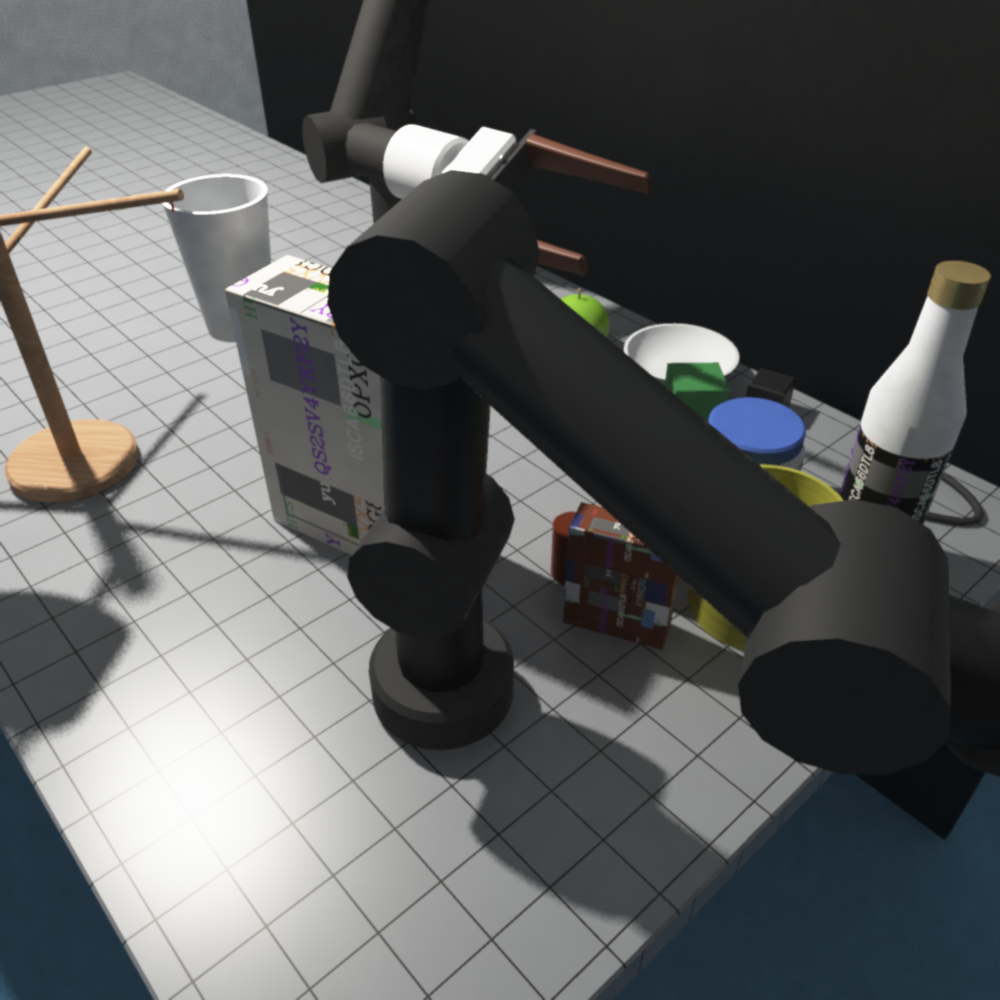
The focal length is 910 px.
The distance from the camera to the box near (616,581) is 59 centimeters.
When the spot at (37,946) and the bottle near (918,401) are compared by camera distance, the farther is the spot at (37,946).
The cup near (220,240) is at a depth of 62 centimeters.
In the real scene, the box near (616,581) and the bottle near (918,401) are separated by 22 centimeters, point to point.
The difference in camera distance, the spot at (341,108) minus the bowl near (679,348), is -14 centimeters.
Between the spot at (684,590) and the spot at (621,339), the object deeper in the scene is the spot at (621,339).
